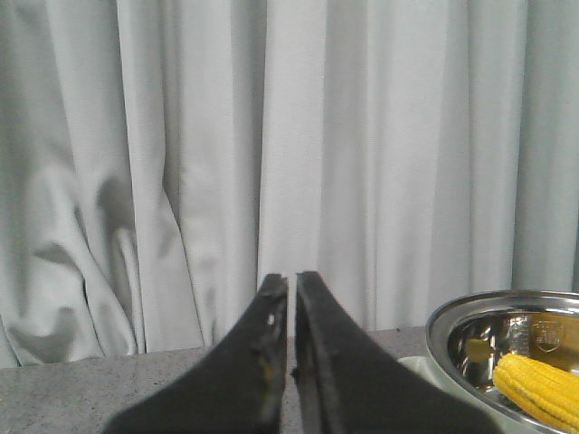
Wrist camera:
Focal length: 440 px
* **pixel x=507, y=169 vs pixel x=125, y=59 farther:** pixel x=507, y=169
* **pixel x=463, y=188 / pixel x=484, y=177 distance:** 0.053 m
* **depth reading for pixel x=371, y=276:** 0.684 m
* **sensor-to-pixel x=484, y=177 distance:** 0.680 m
